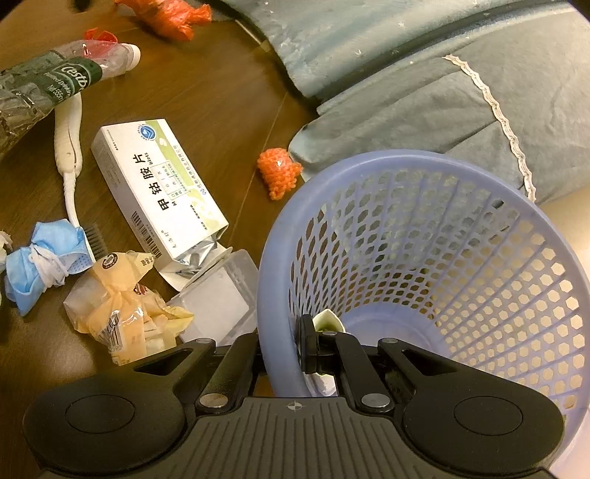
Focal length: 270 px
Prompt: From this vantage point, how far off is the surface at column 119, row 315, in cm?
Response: Its depth is about 15 cm.

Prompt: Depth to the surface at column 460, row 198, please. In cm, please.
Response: That's 17 cm.

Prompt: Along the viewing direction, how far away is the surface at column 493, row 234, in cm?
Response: 18 cm.

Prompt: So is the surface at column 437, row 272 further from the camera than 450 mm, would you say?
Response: nope

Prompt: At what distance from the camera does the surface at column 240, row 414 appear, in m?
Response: 0.06 m.

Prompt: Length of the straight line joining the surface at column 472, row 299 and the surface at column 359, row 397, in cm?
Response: They're about 22 cm apart.

